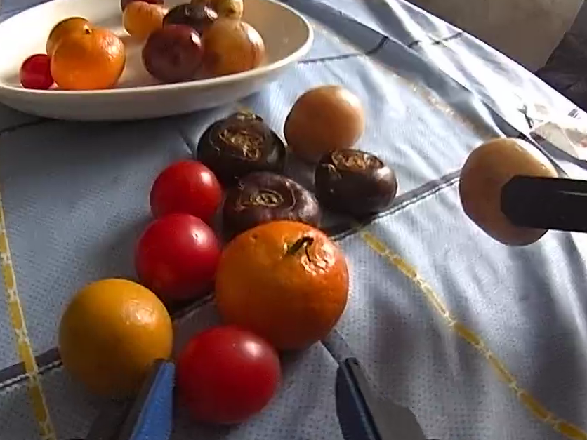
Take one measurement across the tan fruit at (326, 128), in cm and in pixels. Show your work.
True span ≈ 3.4 cm
Edges: (309, 89), (336, 150)
Apparent span = sqrt((336 - 309)^2 + (150 - 89)^2) = 67 px
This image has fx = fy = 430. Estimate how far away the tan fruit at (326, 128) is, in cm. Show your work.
Distance = focal length * true span / apparent span = 430 * 3.4 / 67 = 21.8 cm
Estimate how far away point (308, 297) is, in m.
0.133
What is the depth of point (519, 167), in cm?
13.8
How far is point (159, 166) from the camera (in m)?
0.214
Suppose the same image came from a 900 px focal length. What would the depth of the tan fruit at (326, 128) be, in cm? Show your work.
Distance = focal length * true span / apparent span = 900 * 3.4 / 67 = 45.7 cm
